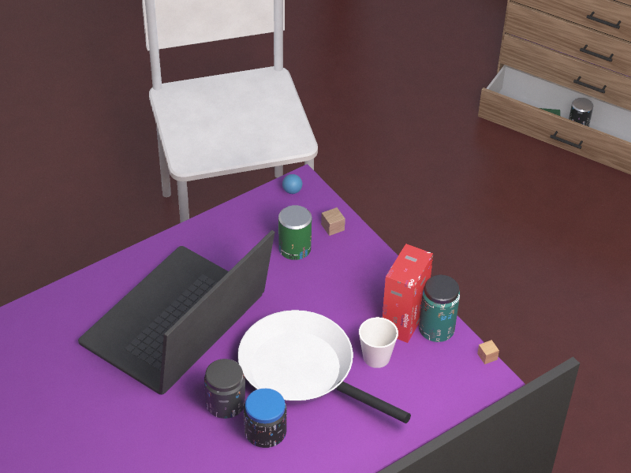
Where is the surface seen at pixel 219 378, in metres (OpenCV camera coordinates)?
(-0.191, 0.283, 2.687)

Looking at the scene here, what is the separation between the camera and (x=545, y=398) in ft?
8.652

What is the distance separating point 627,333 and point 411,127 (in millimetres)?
1099

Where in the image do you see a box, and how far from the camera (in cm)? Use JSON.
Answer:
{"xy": [406, 289], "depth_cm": 277.3}

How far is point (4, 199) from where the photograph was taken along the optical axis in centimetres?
440.7

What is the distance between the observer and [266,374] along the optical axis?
2822mm

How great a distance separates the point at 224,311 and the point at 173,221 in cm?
156.9

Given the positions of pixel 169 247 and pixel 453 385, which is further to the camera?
pixel 169 247

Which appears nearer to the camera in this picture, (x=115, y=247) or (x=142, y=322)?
(x=142, y=322)

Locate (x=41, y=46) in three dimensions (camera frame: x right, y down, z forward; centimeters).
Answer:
(-100.9, -69.8, 495.1)

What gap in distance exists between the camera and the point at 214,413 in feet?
8.981

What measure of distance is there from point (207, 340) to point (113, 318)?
22.7cm

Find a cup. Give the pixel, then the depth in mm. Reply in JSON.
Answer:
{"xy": [378, 340], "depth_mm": 2866}

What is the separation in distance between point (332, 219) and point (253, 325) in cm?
36.5

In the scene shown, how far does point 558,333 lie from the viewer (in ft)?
13.306

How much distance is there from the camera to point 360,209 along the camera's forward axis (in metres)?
4.403

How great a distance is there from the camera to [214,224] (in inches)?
122.98

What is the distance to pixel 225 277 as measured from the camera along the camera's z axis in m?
2.715

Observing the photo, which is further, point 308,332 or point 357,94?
point 357,94
